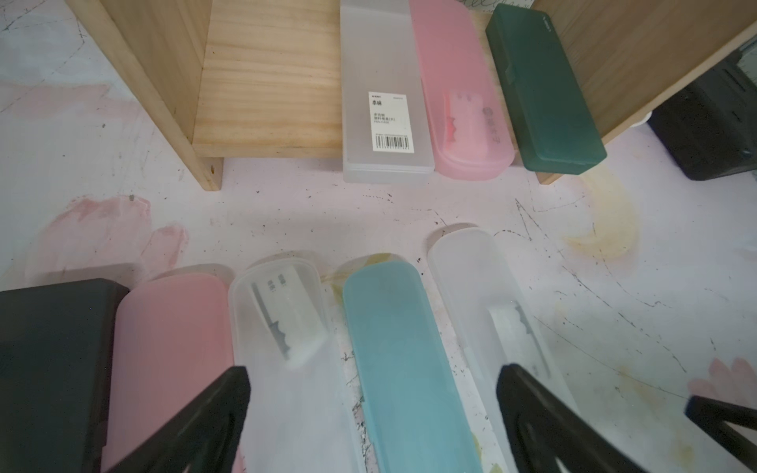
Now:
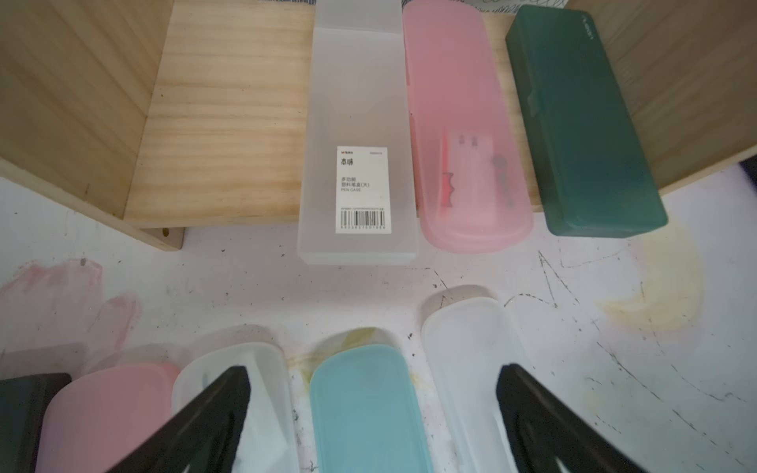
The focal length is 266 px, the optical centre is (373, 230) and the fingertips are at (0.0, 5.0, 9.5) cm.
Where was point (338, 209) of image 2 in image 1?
[373, 134]
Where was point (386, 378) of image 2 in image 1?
[404, 285]
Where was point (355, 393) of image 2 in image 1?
[380, 296]
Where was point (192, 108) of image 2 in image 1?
[240, 64]
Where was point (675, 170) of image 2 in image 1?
[611, 122]
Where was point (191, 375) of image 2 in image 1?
[243, 282]
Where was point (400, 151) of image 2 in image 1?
[416, 97]
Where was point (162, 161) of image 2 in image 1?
[220, 102]
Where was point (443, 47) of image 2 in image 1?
[441, 30]
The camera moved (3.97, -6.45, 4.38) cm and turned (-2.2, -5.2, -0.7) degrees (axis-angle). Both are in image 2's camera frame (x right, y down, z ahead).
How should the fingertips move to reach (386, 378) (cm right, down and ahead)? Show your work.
Match in image 1: (404, 285)
Lens distortion: small
Without the rotation = (404, 285) rotated by (2.2, 5.2, 0.7) degrees = (428, 276)
Parallax in y = 276 - 378 = -102 px
Pixels from centre = 276 - 230 = 46 px
Depth = (focal length * move down - pixels from centre * move ahead) / parallax = (266 * (-6.45) - 46 * 4.38) / (-102) = (-1715.7 - 201.48) / (-102) = -1917.18 / (-102) = 18.8 cm
Right of the camera: about 0.9 cm
Down from the camera: about 9.8 cm
Offset = (right, down, depth) - fingertips = (0.9, 9.8, 18.8) - (0.0, 5.0, 9.5) = (0.9, 4.8, 9.3) cm
Between the fingers? no
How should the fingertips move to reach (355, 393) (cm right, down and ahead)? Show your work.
Match in image 1: (380, 296)
Lens distortion: small
Without the rotation = (380, 296) rotated by (2.2, 5.2, 0.7) degrees = (403, 286)
Parallax in y = 286 - 393 = -107 px
Pixels from centre = 286 - 230 = 56 px
Depth = (focal length * move down - pixels from centre * move ahead) / parallax = (266 * (-6.45) - 56 * 4.38) / (-107) = (-1715.7 - 245.28) / (-107) = -1960.98 / (-107) = 18.3 cm
Right of the camera: about -1.3 cm
Down from the camera: about 10.6 cm
Offset = (right, down, depth) - fingertips = (-1.3, 10.6, 18.3) - (0.0, 5.0, 9.5) = (-1.3, 5.6, 8.8) cm
Between the fingers? no
